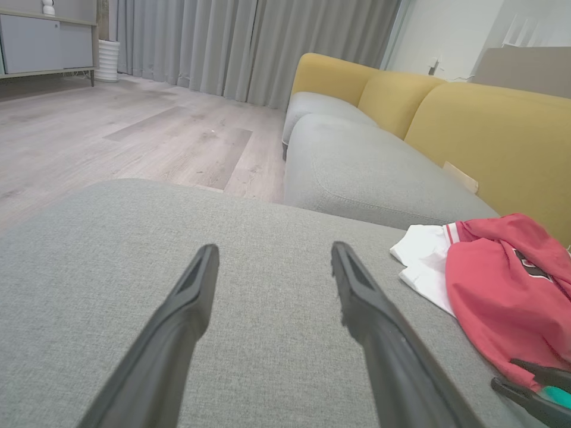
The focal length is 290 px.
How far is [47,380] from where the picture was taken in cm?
16.4

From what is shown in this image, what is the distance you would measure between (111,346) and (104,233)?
0.151 meters

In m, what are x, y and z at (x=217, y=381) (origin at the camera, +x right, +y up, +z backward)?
(-0.046, -0.115, -0.191)

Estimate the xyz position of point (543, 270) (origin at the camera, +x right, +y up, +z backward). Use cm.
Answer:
(28.0, -6.2, -31.3)

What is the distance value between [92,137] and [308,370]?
175.2cm

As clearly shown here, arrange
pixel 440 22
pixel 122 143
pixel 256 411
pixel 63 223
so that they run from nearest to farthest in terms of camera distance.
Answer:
pixel 256 411 < pixel 63 223 < pixel 122 143 < pixel 440 22

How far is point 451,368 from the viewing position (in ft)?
0.796

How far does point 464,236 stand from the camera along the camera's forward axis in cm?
42.1

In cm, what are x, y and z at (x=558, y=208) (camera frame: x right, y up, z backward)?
(66.0, 1.2, -70.2)

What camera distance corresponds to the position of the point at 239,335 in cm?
22.5

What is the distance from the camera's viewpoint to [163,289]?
249 mm

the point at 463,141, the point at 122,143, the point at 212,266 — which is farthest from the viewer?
the point at 122,143

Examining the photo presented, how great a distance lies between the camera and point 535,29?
5.165 ft

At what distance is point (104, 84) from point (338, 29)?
2548 millimetres

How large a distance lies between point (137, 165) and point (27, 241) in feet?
3.823

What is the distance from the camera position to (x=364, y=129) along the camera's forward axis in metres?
1.392

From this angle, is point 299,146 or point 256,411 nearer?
point 256,411

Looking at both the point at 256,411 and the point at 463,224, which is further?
the point at 463,224

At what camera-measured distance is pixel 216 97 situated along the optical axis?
3455mm

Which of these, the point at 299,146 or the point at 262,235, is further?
the point at 299,146

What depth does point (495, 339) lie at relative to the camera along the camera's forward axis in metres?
0.273

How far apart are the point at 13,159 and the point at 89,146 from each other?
33.4 centimetres

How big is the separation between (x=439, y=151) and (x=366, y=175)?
713 mm
